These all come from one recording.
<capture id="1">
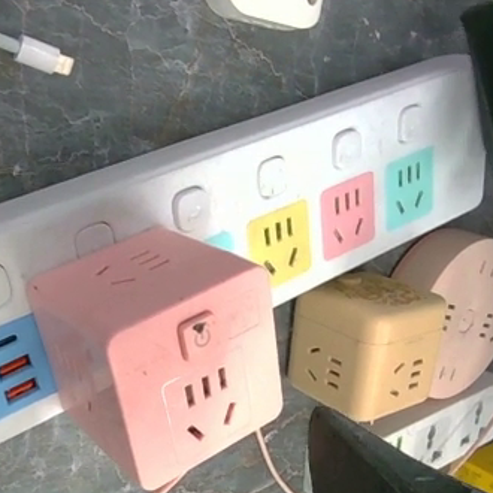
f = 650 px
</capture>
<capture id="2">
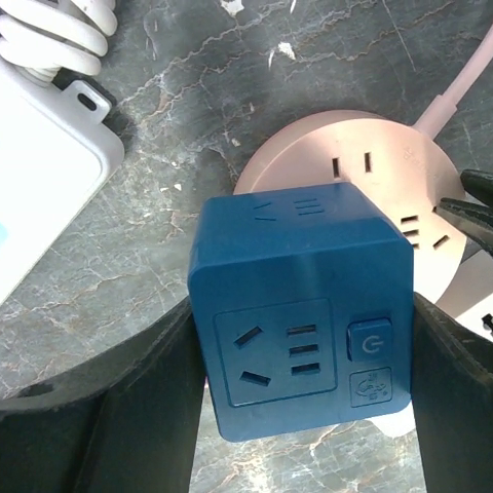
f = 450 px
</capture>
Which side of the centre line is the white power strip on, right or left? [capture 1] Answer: right
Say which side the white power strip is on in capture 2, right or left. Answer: left
